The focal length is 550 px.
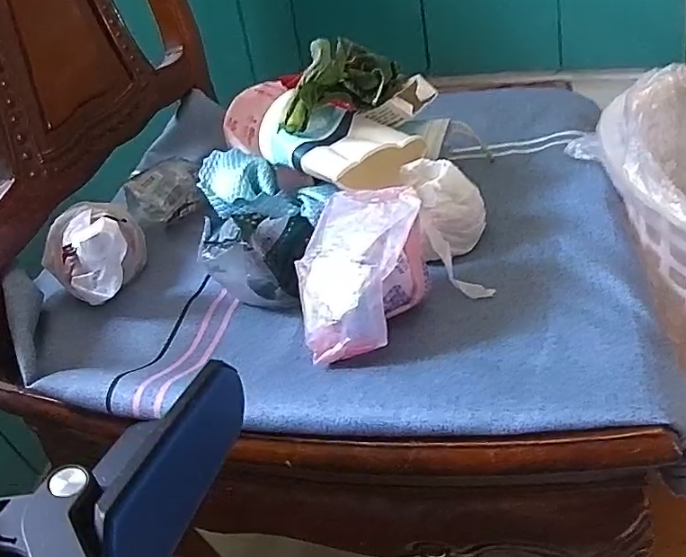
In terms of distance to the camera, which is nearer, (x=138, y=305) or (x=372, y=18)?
(x=138, y=305)

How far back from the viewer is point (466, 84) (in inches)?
63.74

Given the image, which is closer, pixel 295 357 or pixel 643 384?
pixel 643 384

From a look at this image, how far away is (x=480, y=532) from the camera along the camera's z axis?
26.6cm

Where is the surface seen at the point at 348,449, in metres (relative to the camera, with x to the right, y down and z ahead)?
(0.000, 0.076, 0.239)

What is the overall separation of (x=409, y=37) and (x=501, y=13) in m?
0.294

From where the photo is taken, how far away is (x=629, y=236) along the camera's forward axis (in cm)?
29.5

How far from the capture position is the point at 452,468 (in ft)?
0.742

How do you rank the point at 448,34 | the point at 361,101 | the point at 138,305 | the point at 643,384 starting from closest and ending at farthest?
the point at 643,384
the point at 361,101
the point at 138,305
the point at 448,34

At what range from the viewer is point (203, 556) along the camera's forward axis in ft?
1.708

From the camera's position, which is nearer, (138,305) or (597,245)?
(597,245)

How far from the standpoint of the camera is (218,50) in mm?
1229

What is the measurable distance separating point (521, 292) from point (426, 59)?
150.5 cm

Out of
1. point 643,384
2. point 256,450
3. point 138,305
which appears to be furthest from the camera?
point 138,305

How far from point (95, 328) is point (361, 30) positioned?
1.496 metres

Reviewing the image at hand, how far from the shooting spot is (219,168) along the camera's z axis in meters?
0.349

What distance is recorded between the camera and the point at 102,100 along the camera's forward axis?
433 millimetres

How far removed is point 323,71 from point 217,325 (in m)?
0.162

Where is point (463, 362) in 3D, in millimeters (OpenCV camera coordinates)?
(55, 40, 253)

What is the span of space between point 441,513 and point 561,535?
6.8cm

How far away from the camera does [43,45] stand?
368 mm

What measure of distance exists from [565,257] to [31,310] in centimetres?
33.5

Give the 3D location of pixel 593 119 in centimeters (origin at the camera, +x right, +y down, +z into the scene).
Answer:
(21.0, -13.4, 41.9)
